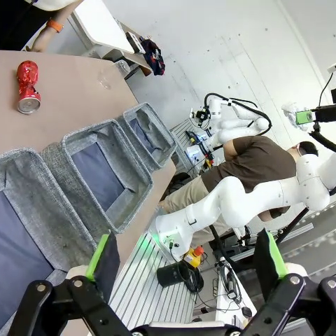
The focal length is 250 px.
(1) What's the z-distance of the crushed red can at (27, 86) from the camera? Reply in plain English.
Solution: Seen from the camera, the crushed red can at (27, 86) lies at a depth of 0.46 m.
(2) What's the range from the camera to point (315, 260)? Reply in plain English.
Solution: Measured from the camera, point (315, 260) is 2.80 m away.
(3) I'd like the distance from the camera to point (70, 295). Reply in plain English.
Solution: Point (70, 295) has a depth from the camera of 0.09 m.
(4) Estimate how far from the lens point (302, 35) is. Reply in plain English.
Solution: In this image, the depth of point (302, 35) is roughly 2.94 m.
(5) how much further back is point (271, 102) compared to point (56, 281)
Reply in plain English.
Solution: Seen from the camera, point (271, 102) lies further off than point (56, 281) by about 2.95 m.
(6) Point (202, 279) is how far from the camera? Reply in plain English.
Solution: In camera coordinates, point (202, 279) has a depth of 1.17 m.
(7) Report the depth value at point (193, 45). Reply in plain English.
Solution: In camera coordinates, point (193, 45) has a depth of 3.27 m.
